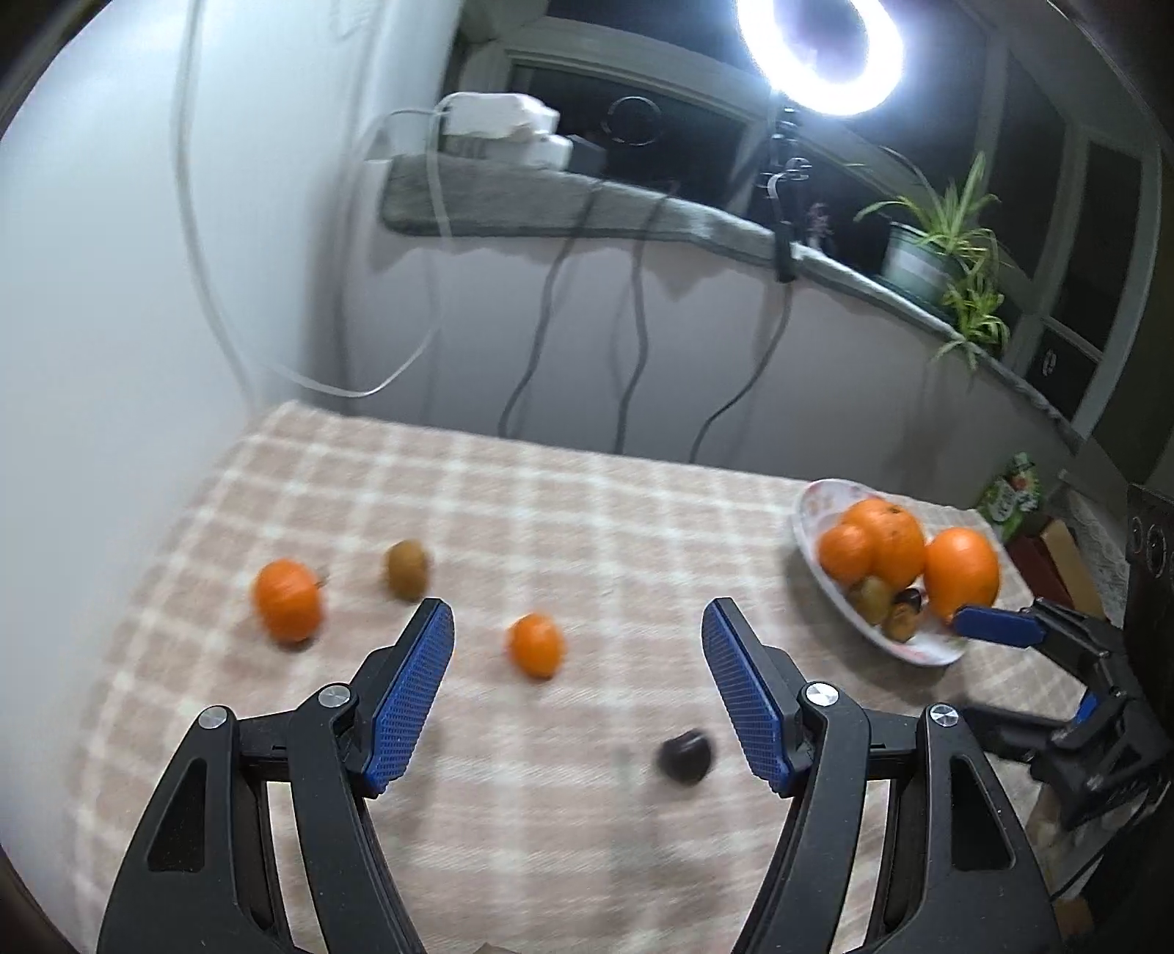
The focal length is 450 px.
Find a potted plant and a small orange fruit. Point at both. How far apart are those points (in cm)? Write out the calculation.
Potted plant: pixel (927, 256), depth ≈ 44.1 cm
Small orange fruit: pixel (536, 641), depth ≈ 18.9 cm
Gap in the image plane ≈ 66.0 cm
Depth gap = 44.1 - 18.9 = 25.2 cm
Total distance = √(gap in the image plane² + depth gap²) = √(66.0² + 25.2²) = 70.6 cm
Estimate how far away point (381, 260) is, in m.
0.38
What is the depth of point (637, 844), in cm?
13.6
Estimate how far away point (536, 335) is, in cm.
45.7
